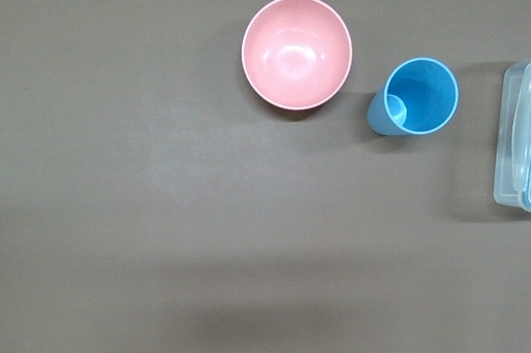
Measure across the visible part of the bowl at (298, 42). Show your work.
Physical size ≈ 13.3 cm
Edge pixels: (242, 53), (351, 53)
Apparent size = 351 − 242 = 109 px
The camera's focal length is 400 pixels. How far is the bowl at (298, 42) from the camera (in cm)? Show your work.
Depth = focal length × physical size / apparent size = 400 × 13.3 / 109 = 48.8 cm
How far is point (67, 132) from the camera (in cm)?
53.9
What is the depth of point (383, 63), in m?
0.534
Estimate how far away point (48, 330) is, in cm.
56.8
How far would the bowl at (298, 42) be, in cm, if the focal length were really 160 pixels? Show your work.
Depth = focal length × physical size / apparent size = 160 × 13.3 / 109 = 19.5 cm
